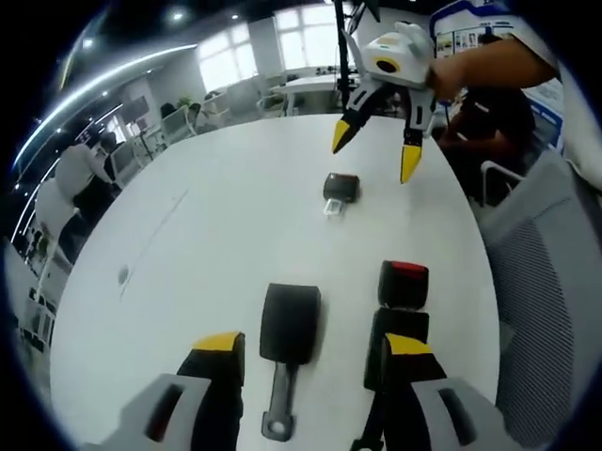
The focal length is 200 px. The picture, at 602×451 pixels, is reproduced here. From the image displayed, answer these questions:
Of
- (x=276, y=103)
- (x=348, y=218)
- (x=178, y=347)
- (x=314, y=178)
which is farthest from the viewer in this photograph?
(x=276, y=103)

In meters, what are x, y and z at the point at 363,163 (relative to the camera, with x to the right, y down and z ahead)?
(0.103, -0.141, 0.346)

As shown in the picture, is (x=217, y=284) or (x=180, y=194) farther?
(x=180, y=194)

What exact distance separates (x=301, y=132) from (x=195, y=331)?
19.98 inches

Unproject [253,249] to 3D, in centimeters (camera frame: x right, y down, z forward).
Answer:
(-7.1, 1.4, 25.0)

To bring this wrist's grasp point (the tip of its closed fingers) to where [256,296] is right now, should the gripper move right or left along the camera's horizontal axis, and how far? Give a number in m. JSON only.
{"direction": "left", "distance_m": 0.061}

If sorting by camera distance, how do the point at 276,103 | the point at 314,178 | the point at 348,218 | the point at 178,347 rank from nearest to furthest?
the point at 178,347 → the point at 348,218 → the point at 314,178 → the point at 276,103

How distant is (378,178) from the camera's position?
1.026 feet

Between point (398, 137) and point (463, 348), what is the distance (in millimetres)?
464

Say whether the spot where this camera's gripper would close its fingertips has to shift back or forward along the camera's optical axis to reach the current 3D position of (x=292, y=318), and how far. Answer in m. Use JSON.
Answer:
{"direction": "forward", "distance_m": 0.048}

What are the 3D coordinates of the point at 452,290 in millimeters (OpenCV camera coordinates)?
(165, 59, 179)

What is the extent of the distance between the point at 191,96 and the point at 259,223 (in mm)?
4059

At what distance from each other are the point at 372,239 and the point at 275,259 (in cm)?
12.1

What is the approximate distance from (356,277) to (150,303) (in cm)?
28.1

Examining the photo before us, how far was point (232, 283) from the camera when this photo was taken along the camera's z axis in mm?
222

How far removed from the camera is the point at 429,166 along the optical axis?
0.328 meters

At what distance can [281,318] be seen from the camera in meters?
0.164

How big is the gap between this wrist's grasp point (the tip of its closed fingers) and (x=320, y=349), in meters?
0.069

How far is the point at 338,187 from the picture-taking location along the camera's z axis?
0.275 metres

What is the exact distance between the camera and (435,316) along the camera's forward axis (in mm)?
167

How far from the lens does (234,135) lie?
1.839 ft

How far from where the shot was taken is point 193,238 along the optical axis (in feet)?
0.917

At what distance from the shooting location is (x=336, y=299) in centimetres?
19.7

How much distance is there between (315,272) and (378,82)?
26.1 centimetres

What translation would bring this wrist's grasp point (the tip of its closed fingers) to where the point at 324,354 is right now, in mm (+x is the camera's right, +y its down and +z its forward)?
(11, 49, 48)

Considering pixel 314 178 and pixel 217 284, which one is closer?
pixel 217 284

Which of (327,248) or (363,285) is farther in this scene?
(327,248)
